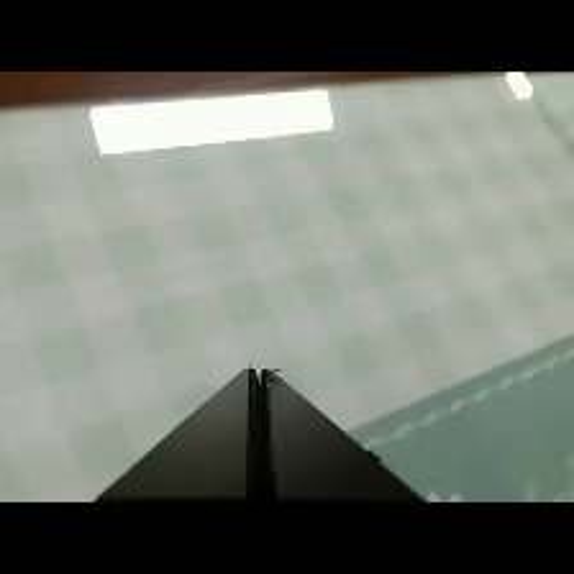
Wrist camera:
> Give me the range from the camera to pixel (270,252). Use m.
about 0.560m
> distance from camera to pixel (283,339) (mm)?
about 525mm
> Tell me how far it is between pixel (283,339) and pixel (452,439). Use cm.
about 17.6cm
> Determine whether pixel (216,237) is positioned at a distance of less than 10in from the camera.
no
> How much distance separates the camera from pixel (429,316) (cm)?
about 59.8cm
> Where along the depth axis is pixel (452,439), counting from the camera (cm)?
about 54.4cm
